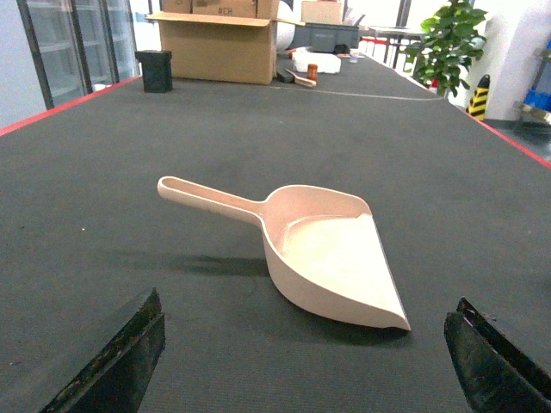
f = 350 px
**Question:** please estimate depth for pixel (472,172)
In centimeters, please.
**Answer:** 76.9 centimeters

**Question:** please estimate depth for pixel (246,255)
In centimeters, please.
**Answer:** 45.6 centimeters

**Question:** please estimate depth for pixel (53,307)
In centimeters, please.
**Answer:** 36.2 centimeters

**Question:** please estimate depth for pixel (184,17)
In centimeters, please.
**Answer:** 133.0 centimeters

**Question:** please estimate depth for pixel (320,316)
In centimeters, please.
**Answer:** 37.4 centimeters

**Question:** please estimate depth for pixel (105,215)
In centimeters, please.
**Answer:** 52.1 centimeters

